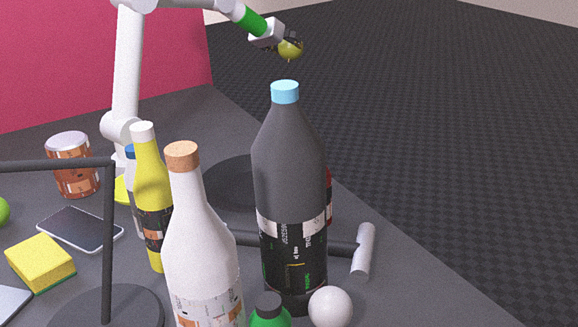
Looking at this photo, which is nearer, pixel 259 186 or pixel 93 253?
pixel 259 186

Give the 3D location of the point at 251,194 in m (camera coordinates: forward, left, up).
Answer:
(0.920, 0.069, -0.056)

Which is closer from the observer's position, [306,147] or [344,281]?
[306,147]

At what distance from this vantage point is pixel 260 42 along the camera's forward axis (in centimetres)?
123.4

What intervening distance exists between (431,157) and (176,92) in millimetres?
1819

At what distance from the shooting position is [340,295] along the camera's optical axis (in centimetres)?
62.7

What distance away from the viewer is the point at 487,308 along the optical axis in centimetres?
66.6

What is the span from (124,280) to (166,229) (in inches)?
4.34

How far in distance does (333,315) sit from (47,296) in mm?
417

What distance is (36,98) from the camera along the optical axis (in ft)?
3.963

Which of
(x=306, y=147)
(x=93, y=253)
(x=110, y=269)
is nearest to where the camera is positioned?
(x=306, y=147)

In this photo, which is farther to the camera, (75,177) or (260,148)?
(75,177)

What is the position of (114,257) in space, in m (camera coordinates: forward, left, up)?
(0.793, 0.274, -0.148)

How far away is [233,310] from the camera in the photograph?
0.530 m

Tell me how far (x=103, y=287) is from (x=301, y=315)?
0.838 feet

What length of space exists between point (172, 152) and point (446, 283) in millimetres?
452

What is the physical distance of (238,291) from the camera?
53.1cm

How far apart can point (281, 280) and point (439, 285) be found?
0.758 feet

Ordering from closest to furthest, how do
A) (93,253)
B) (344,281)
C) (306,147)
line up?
(306,147)
(344,281)
(93,253)

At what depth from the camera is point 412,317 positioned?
661 millimetres

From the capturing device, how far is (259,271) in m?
0.750

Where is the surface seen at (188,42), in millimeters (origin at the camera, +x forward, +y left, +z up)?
(1342, 267, 321)

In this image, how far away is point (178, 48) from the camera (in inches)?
52.56
